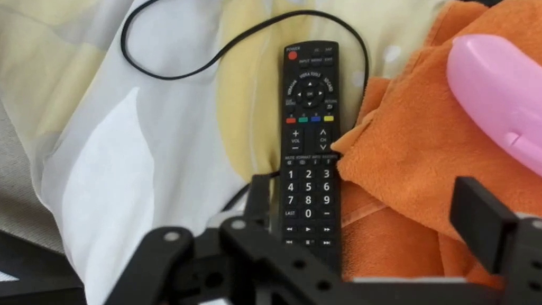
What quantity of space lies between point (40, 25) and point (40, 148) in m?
0.121

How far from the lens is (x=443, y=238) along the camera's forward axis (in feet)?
0.957

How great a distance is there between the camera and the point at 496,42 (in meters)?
0.250

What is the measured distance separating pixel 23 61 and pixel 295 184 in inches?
11.10

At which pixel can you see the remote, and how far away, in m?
(309,135), 0.318 m

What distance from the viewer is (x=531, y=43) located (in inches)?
11.25

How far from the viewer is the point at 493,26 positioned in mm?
304

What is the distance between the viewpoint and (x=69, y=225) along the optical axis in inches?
13.17

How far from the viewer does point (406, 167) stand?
0.264 m

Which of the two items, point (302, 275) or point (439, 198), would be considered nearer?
point (302, 275)

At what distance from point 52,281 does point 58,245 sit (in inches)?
19.24

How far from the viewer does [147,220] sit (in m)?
0.322

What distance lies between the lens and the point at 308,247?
0.966 ft

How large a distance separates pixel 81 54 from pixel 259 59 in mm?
167

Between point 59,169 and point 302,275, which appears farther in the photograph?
point 59,169

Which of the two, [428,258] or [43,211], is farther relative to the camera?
[43,211]

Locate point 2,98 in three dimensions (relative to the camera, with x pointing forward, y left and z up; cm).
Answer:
(37.6, 25.2, 5.1)

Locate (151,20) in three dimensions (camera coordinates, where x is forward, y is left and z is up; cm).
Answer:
(36.5, 11.0, 12.2)

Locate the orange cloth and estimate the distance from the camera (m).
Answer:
(407, 114), 0.271 m
